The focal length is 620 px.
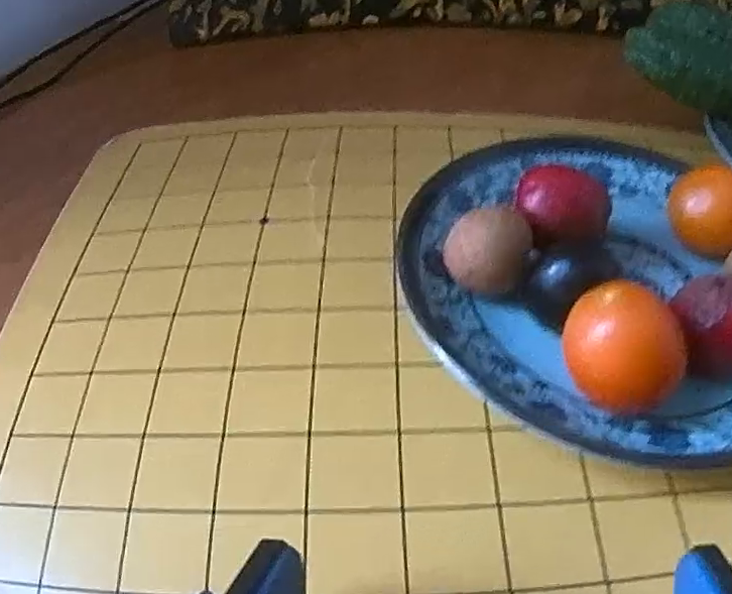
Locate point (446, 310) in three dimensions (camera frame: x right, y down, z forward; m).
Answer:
(0.023, 0.004, 0.178)

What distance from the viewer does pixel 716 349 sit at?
0.149m

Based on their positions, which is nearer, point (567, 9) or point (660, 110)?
point (660, 110)

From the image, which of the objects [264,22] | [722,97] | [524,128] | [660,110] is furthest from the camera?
[264,22]

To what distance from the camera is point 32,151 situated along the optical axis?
294mm

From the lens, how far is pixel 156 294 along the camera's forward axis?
202 mm

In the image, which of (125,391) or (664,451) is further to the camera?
(125,391)

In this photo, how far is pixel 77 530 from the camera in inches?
5.60

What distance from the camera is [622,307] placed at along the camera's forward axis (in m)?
0.139

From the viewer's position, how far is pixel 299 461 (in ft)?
0.508

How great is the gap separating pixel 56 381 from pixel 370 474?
0.105 m

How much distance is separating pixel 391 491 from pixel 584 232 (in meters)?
0.098

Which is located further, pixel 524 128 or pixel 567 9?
pixel 567 9

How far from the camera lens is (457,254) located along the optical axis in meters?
0.176

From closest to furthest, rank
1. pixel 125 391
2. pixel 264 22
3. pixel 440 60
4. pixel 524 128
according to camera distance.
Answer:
pixel 125 391
pixel 524 128
pixel 440 60
pixel 264 22

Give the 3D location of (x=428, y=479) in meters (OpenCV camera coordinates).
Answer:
(0.015, 0.046, 0.150)

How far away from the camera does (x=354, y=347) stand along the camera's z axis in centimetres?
18.1

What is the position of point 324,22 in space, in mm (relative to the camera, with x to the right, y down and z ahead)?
(-33, -177, 372)

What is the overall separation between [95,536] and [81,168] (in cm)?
19.1

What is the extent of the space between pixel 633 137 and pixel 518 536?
0.211 meters

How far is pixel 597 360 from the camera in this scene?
13.9cm

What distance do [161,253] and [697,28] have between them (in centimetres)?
27.8

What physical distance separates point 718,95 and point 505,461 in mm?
195
